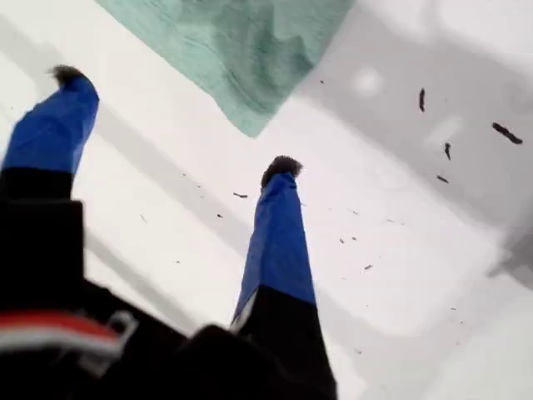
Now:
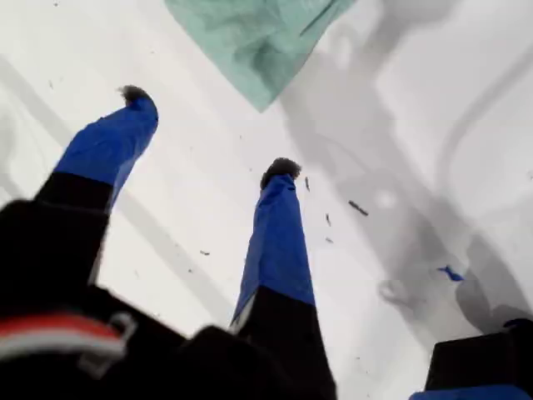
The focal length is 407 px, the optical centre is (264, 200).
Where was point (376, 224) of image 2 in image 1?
[525, 166]
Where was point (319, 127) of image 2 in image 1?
[446, 18]
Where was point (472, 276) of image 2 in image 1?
out of view
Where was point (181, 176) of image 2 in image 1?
[204, 109]
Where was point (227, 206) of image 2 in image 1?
[278, 148]
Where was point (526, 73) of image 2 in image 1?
out of view
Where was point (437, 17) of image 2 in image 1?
out of view
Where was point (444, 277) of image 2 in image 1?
out of view
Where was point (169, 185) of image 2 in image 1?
[186, 123]
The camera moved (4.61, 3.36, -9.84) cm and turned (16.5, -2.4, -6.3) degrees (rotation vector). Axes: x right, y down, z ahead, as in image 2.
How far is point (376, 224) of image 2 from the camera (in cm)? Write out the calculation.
Same point in image 1: (525, 166)
Lens distortion: small
With the camera's turn undone = (525, 166) rotated by (-16.5, 2.4, 6.3) degrees = (553, 317)
Parallax in x = 553 − 376 = 177 px
Pixels from centre = 553 − 264 = 289 px
Depth = (focal length × move right − pixels from centre × move ahead) ÷ parallax = (407 × 4.61 − 289 × (-9.84)) ÷ 177 = (1876.27 − (-2843.76)) ÷ 177 = 4720.03 ÷ 177 = 26.7 cm
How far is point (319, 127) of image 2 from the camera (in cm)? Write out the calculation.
Same point in image 1: (446, 18)
Lens distortion: small
With the camera's turn undone = (446, 18) rotated by (-16.5, 2.4, 6.3) degrees = (464, 164)
Parallax in x = 464 − 319 = 145 px
Pixels from centre = 464 − 264 = 200 px
Depth = (focal length × move right − pixels from centre × move ahead) ÷ parallax = (407 × 4.61 − 200 × (-9.84)) ÷ 145 = (1876.27 − (-1968)) ÷ 145 = 3844.27 ÷ 145 = 26.5 cm
